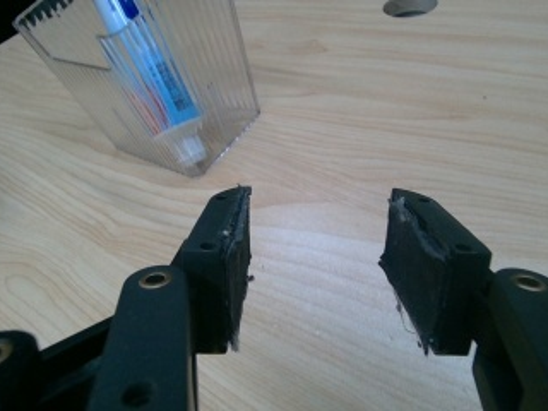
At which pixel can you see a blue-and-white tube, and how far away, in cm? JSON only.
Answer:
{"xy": [149, 71], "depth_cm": 19.7}

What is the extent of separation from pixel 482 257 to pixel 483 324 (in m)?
0.01

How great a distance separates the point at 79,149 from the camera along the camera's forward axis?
1.047 ft

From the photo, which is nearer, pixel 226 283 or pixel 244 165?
pixel 226 283

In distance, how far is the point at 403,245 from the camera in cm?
9.1

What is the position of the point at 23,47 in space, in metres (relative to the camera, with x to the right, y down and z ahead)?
(-0.342, -0.217, 0.519)

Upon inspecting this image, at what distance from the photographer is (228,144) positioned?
0.883 ft

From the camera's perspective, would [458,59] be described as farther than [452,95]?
Yes

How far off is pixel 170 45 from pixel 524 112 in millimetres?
216

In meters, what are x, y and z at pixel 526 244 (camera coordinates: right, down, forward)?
(0.122, 0.019, 0.173)

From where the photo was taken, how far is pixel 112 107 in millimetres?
242

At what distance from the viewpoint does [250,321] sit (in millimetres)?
183

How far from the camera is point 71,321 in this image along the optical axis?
0.687 ft

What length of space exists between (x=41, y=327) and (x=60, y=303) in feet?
0.05

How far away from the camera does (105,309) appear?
20.9 cm

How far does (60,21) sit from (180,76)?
106 mm

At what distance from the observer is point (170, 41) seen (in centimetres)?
20.0

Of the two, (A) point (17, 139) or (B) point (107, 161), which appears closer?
(B) point (107, 161)
